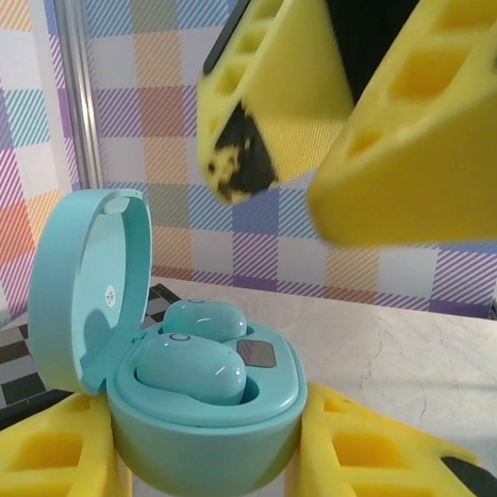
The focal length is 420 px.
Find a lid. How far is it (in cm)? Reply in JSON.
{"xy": [90, 271], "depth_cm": 9.0}
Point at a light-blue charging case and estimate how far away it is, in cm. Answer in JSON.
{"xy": [195, 449], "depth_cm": 6.6}
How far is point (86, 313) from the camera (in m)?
0.088
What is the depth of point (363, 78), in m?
0.125
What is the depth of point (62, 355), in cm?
7.2
